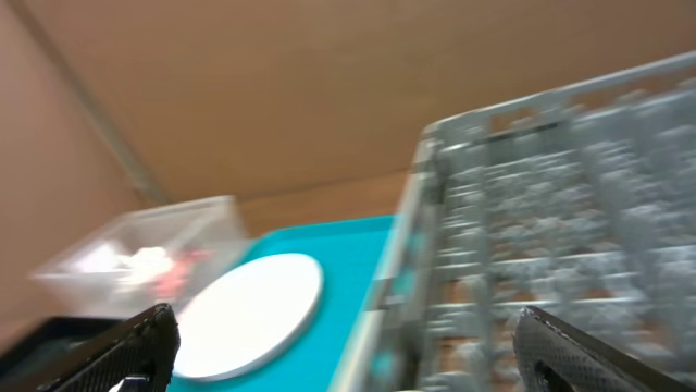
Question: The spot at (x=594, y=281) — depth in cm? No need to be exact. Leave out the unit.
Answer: 28

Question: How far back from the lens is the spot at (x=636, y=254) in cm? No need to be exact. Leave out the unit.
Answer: 28

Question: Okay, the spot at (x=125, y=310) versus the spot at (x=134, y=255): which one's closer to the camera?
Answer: spot at (x=125, y=310)

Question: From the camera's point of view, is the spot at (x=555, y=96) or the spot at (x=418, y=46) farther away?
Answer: spot at (x=418, y=46)

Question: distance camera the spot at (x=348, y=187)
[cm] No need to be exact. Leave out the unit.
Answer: 68

